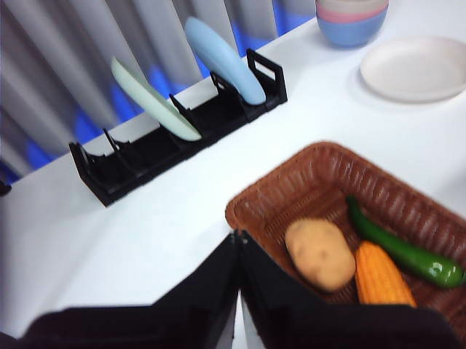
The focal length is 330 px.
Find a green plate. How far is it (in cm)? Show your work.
Position in the image: (153, 100)
Edge pixels: (111, 65), (195, 140)
Apparent span = √((195 - 111)² + (140 - 65)²) = 113 px
Physical span ≈ 17.8 cm
Depth = focal length · physical span / apparent span = 330 · 17.8 / 113 = 52.0 cm
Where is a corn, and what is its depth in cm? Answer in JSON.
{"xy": [382, 275], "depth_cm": 33.9}
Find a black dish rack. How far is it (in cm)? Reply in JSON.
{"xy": [208, 123], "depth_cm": 64.5}
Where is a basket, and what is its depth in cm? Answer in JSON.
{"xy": [306, 182], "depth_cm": 48.4}
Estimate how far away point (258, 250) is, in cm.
11.0
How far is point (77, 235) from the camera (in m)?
0.557
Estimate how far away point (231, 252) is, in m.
0.108
